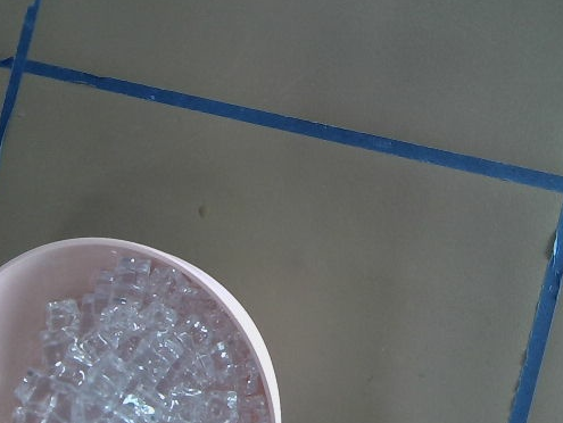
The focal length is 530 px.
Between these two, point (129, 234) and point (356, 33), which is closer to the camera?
point (356, 33)

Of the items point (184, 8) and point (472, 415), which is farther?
point (184, 8)

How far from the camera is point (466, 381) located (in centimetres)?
33.5

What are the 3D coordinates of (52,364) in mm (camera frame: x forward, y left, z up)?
(347, 147, -98)

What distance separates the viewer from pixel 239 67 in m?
0.37

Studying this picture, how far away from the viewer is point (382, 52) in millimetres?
347

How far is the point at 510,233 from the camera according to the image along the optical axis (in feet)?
1.08

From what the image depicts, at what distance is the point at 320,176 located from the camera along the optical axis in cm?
35.6

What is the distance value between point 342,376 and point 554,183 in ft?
0.61

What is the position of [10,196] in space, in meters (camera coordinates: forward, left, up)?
(0.406, 0.205, 0.012)

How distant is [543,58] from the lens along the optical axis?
0.33 m

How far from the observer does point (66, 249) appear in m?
0.29

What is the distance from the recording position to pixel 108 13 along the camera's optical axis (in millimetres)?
390

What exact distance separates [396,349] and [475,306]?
0.191 ft

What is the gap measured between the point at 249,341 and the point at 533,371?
187 mm

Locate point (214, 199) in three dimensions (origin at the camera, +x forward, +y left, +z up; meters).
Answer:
(0.372, 0.047, 0.008)

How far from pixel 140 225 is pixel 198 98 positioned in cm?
10.1

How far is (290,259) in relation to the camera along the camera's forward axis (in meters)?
0.36

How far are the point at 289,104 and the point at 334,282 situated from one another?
12.6cm

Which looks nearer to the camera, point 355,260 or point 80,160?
point 355,260

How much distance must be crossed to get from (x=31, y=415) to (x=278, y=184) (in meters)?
0.22
